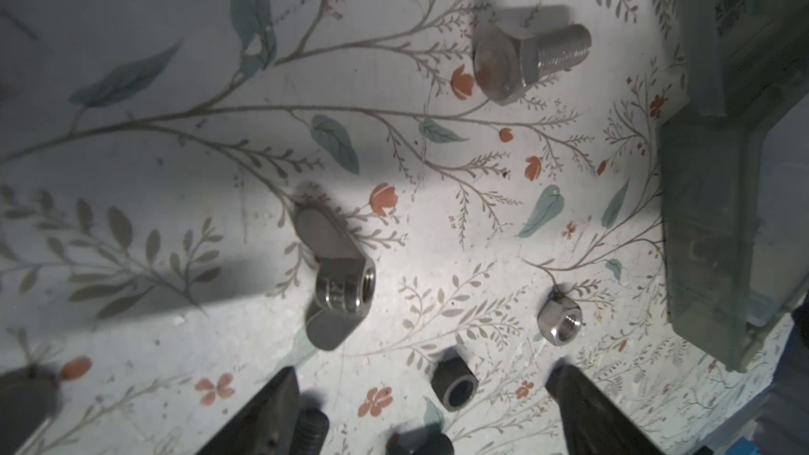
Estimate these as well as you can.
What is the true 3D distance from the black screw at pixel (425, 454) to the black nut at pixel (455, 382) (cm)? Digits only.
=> 4.1
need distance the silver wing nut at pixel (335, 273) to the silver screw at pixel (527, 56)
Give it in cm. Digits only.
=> 9.5
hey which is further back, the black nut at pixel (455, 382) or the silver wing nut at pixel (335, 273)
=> black nut
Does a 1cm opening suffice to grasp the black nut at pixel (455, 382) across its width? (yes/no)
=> no
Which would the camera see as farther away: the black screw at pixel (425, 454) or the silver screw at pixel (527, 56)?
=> black screw
